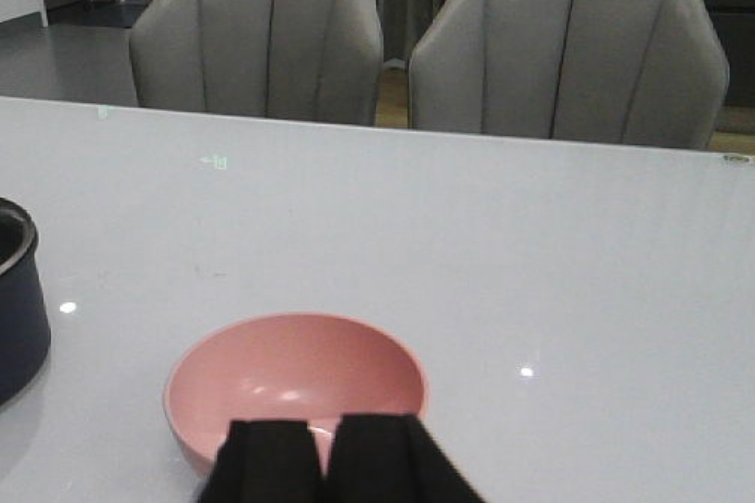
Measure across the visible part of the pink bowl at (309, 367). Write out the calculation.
True size ~ 13.5 cm
Edge pixels: (165, 399), (424, 380)
Apparent size = sqrt((424 - 165)**2 + (399 - 380)**2) = 260 px
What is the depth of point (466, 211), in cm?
69.8
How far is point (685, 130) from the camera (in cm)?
112.8
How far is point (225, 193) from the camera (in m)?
0.74
